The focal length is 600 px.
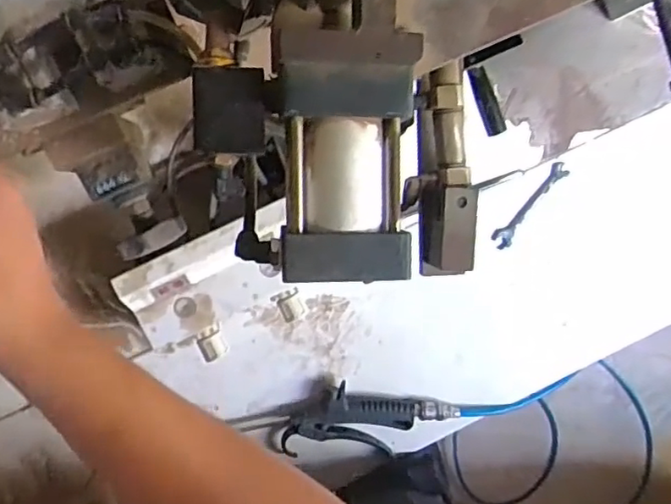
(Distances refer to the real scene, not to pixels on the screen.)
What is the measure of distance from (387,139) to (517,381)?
1.853ft

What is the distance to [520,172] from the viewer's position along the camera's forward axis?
73.7cm

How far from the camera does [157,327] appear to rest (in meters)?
0.63

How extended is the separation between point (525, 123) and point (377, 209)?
0.46m

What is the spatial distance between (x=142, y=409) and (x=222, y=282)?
0.32 meters

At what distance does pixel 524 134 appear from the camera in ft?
2.40

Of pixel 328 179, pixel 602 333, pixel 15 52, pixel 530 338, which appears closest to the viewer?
pixel 328 179

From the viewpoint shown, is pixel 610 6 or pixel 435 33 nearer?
pixel 435 33

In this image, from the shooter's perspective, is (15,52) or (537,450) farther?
(537,450)

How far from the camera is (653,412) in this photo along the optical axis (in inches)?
54.64

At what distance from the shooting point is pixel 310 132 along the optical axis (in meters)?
0.34

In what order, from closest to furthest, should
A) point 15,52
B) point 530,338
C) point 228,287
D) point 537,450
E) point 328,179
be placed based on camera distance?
point 328,179 → point 15,52 → point 228,287 → point 530,338 → point 537,450

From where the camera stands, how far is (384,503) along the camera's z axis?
0.63 m

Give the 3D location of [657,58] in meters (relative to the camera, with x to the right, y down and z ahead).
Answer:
(0.394, -0.236, 0.717)

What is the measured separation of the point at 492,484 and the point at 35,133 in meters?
1.32

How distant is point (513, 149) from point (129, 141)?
0.46 m

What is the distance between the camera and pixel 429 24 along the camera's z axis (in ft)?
1.29

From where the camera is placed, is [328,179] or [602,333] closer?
[328,179]

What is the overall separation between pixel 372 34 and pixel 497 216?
478mm

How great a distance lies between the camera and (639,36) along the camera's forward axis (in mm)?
721

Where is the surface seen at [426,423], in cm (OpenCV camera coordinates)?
(11.3, 21.3, 74.0)

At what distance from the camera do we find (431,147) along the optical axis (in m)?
0.43

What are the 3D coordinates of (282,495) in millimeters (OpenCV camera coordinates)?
(-29, 133, 328)
